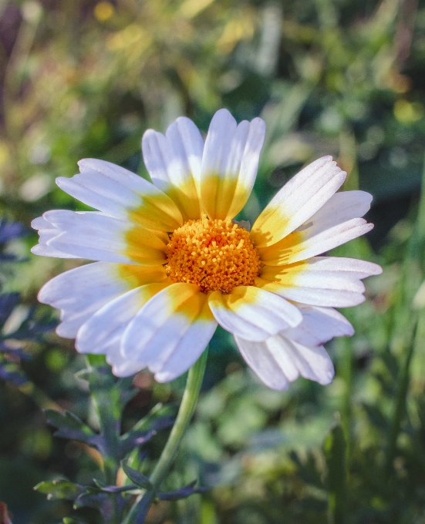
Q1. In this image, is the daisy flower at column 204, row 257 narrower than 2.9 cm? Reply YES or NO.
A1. NO

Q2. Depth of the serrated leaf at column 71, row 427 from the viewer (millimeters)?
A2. 127 mm

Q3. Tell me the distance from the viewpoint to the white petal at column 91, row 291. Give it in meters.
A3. 0.113 m

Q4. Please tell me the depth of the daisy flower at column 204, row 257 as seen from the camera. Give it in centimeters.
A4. 12.5 cm

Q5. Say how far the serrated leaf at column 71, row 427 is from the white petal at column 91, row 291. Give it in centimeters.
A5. 2.8 cm

